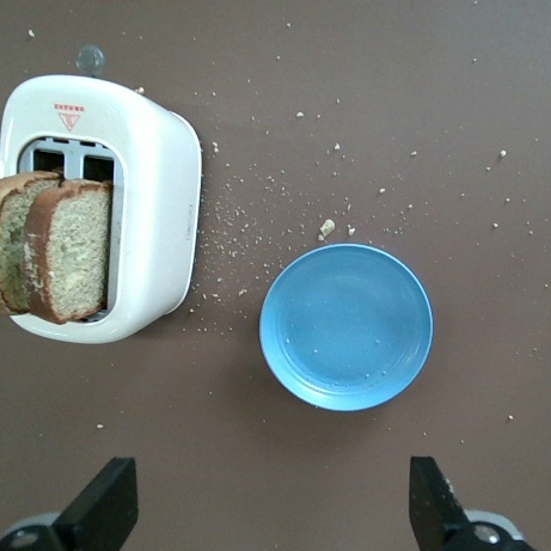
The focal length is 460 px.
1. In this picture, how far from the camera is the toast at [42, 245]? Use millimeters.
About 313 millimeters.
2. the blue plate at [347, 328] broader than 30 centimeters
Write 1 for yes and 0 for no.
0
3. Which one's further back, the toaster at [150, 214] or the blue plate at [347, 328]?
The blue plate.
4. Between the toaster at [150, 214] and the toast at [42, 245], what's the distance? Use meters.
About 0.097 meters.
